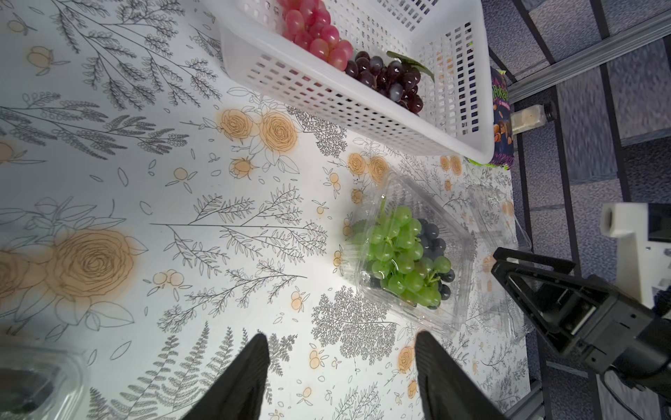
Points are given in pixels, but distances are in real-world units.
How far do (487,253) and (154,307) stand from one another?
545 mm

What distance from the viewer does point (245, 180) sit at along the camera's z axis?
0.724 ft

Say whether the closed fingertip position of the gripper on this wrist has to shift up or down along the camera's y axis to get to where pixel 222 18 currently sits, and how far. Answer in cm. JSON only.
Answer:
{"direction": "up", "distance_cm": 14.3}

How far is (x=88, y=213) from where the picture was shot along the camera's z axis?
6.20 inches

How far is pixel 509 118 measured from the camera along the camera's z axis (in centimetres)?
53.5

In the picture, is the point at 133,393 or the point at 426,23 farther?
the point at 426,23

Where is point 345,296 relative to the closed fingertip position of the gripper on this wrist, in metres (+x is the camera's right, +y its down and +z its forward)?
(0.007, 0.044, 0.175)

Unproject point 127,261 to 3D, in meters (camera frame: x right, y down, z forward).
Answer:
(-0.149, 0.035, 0.166)

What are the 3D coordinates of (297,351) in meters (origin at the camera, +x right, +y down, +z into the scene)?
(-0.040, 0.130, 0.229)

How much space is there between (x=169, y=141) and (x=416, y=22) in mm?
393

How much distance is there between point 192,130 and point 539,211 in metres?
0.779

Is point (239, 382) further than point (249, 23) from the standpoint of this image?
No

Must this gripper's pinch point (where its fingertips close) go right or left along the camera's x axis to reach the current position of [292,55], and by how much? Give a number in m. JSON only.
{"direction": "left", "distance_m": 0.028}

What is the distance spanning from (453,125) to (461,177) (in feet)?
0.506

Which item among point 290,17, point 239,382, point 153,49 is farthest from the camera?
point 290,17

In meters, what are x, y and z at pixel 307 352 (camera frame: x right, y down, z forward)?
(-0.032, 0.134, 0.235)

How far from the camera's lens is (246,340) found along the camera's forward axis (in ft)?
0.670

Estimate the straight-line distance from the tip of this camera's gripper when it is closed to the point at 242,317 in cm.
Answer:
14.3

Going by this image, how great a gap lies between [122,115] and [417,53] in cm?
40.6

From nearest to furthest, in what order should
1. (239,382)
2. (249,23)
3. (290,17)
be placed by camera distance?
(239,382) < (249,23) < (290,17)

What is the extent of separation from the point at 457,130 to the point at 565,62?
1.756ft

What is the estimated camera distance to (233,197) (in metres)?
0.213

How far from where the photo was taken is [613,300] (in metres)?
0.184

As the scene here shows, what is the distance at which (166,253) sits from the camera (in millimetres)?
179

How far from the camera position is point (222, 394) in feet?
0.210

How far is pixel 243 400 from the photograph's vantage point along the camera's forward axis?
72mm
